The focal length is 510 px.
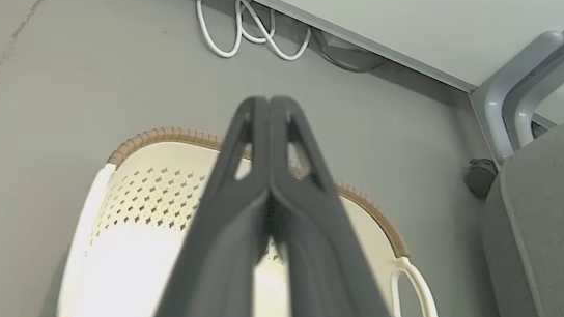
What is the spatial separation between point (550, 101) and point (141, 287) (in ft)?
2.65

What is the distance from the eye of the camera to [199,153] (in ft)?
1.52

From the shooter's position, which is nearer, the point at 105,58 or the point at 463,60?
the point at 105,58

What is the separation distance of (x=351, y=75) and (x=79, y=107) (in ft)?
1.56

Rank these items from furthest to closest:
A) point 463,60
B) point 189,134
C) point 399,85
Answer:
point 399,85 > point 463,60 > point 189,134

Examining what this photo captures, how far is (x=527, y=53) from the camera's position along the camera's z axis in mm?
835

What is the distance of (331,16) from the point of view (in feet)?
2.56

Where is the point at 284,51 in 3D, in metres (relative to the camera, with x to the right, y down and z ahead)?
(0.004, -0.178, 0.823)

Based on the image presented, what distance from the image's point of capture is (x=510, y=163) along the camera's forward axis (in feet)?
2.36

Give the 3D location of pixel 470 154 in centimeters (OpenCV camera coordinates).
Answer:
(34.1, -0.8, 92.9)

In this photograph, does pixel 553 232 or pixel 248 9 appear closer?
pixel 553 232

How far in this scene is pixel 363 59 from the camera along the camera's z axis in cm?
91.0

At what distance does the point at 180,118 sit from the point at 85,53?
14.7cm

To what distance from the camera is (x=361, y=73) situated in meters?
0.90

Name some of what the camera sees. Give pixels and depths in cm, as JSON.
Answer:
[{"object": "cream perforated basket", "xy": [137, 206], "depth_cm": 50.6}]

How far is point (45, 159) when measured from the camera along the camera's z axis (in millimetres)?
537

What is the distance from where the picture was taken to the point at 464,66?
870 mm

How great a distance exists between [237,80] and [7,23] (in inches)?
12.18
